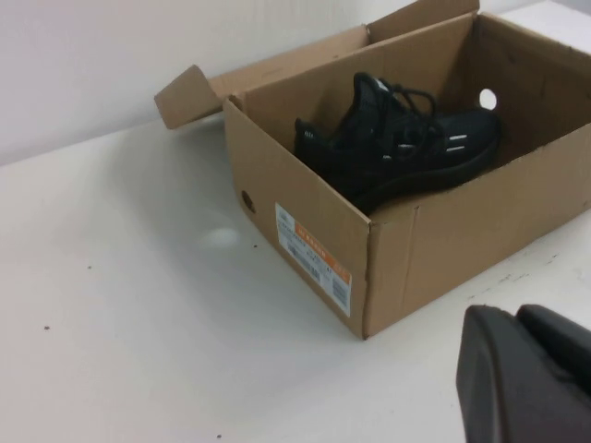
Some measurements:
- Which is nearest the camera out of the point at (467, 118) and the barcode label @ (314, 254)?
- The barcode label @ (314, 254), by the look of it.
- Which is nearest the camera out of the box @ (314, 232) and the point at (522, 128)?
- The box @ (314, 232), by the look of it.
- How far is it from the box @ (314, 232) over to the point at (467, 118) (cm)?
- About 26.1 cm, straight-line.
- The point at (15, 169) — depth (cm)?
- Estimated at 66.0 cm.
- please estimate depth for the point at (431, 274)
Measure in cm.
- Estimated at 44.1 cm.
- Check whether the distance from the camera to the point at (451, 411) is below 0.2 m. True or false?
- false
